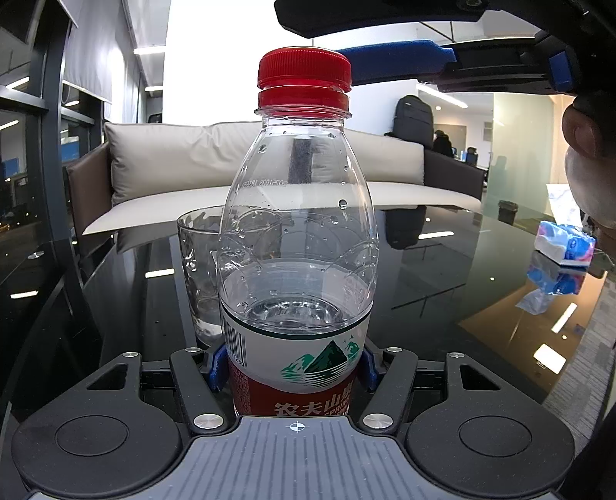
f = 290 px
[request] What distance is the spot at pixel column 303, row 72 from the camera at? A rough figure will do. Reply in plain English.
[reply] It's roughly 3 inches from the lens.
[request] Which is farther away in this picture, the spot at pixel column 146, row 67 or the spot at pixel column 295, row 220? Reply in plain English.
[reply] The spot at pixel column 146, row 67 is deeper.
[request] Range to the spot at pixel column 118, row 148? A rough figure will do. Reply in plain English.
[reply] Maybe 39 inches.
